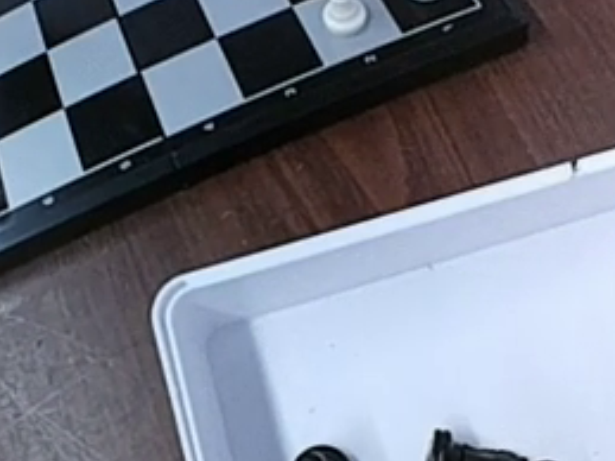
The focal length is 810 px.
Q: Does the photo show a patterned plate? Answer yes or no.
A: No
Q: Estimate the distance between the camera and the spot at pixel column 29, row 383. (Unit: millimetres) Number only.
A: 275
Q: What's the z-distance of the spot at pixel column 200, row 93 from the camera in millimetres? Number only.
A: 293
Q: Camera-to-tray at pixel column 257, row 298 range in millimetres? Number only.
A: 254
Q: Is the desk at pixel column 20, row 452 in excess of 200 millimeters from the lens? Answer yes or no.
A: Yes
